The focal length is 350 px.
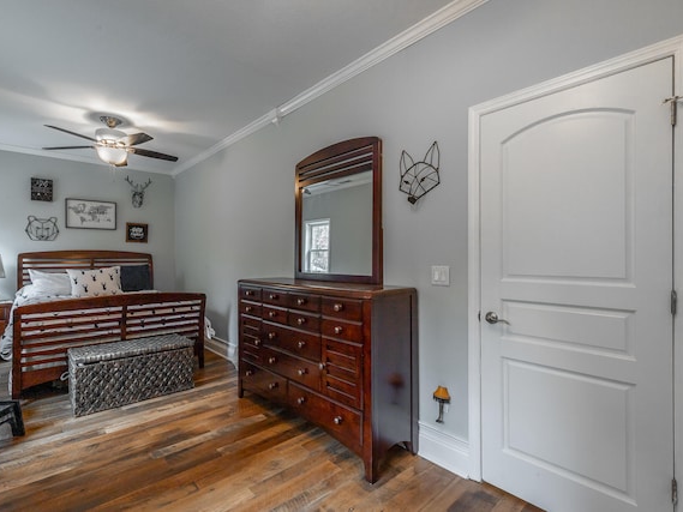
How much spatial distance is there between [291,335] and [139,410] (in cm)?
145

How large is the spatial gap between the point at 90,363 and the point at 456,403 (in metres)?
2.68

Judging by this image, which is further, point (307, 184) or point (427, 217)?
point (307, 184)

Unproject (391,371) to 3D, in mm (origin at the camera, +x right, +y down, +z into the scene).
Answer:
(288, 664, 2020)

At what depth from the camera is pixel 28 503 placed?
167cm

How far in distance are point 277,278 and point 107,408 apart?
168 cm

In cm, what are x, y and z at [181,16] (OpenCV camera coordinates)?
(-94, -141, 203)

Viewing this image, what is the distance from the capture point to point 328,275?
9.10ft

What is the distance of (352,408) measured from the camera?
199 cm

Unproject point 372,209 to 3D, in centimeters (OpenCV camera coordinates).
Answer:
(22, -33, 245)

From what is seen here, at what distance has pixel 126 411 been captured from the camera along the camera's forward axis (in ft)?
8.83

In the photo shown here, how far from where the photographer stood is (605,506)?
155 cm

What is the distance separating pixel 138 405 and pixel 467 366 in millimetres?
2575

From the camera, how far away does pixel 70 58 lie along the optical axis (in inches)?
94.3

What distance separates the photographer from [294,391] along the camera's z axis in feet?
7.87

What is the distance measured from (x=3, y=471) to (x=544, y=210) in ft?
10.6

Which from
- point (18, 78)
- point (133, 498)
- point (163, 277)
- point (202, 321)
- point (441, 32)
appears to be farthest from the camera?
point (163, 277)

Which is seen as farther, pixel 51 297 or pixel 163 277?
pixel 163 277

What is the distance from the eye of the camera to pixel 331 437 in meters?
2.36

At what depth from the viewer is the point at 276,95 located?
3057 millimetres

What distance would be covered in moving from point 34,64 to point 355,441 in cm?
339

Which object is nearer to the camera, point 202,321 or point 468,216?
point 468,216

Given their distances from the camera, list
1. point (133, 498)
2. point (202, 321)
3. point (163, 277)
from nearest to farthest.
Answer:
point (133, 498) → point (202, 321) → point (163, 277)
